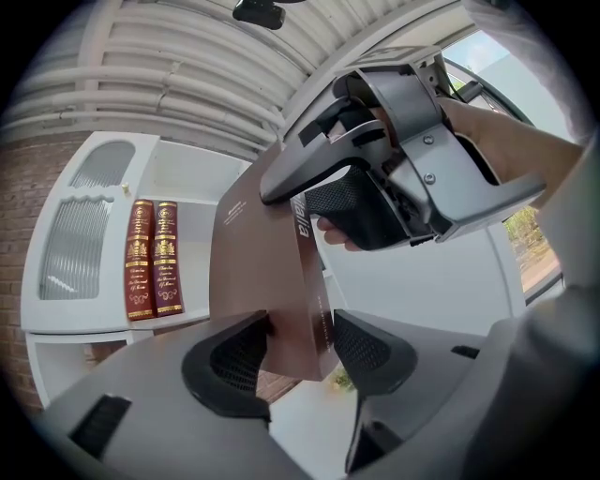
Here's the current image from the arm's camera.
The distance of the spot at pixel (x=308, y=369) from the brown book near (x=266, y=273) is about 83 mm.
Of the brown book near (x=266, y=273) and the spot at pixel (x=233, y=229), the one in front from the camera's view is the brown book near (x=266, y=273).
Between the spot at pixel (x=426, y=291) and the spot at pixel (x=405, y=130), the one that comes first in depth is the spot at pixel (x=405, y=130).
